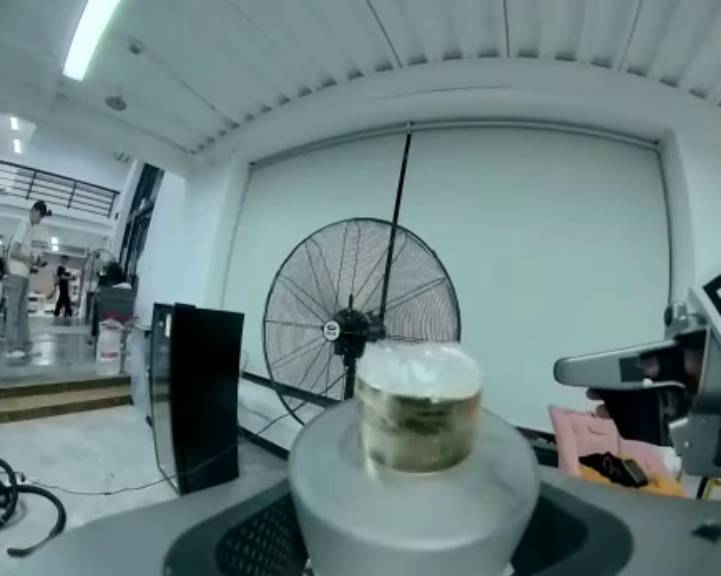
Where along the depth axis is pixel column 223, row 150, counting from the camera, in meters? 2.837 meters
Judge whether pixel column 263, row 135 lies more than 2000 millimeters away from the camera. yes
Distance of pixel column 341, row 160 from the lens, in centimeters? 224.0 centimeters
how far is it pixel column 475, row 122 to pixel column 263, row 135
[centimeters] 202.2 centimeters
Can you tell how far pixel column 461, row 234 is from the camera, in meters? 1.580 meters
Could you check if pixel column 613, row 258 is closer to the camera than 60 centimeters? no
